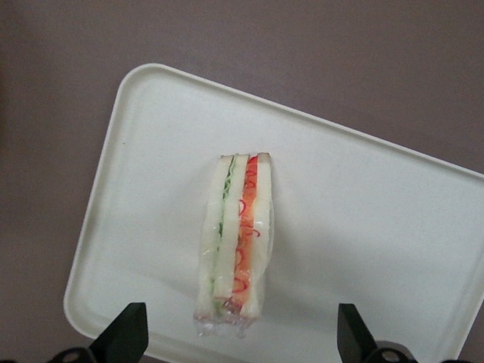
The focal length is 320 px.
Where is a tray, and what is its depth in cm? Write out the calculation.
Position in the image: (390, 229)
Endpoints: (93, 190), (474, 317)
Span in pixels = sqrt((474 - 93)^2 + (317 - 190)^2) = 402 px
Physical span: about 38.4 cm
Depth = focal length * physical span / span in pixels = 320 * 38.4 / 402 = 30.6 cm
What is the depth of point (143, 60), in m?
0.292
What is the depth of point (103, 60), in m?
0.292
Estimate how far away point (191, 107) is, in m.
0.294
